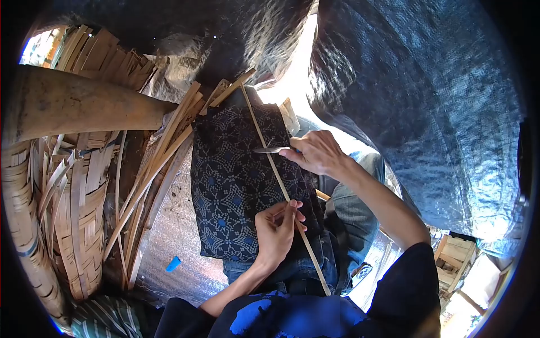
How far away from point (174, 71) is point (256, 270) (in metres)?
0.590

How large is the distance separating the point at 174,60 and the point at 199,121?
312 mm

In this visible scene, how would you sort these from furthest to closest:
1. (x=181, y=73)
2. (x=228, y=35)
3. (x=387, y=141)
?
(x=181, y=73) → (x=387, y=141) → (x=228, y=35)

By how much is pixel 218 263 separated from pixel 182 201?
217mm

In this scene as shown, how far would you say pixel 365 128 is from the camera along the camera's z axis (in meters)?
0.321

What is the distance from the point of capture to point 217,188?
31.2cm

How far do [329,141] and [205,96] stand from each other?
12.34 inches

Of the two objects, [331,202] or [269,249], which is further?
[331,202]

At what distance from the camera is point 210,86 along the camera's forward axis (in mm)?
386

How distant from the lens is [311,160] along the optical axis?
0.326 meters

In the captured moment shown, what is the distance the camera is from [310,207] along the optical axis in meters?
0.334

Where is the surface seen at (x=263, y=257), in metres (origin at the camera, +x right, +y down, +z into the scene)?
(-0.004, 0.154, 0.250)

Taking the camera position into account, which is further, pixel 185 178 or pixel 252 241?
pixel 185 178

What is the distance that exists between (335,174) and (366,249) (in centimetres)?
23.6

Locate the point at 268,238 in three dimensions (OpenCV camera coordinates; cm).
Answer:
(0.3, 12.4, 25.9)

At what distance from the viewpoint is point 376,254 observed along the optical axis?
0.513 metres

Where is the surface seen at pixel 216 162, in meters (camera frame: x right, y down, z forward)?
(-0.093, 0.001, 0.309)

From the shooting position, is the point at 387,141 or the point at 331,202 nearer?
the point at 387,141

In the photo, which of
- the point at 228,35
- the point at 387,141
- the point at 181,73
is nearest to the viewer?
the point at 228,35

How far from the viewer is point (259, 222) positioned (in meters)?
0.279

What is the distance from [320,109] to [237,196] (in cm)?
31.6

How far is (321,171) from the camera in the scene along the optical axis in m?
0.332

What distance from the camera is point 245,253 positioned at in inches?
11.98
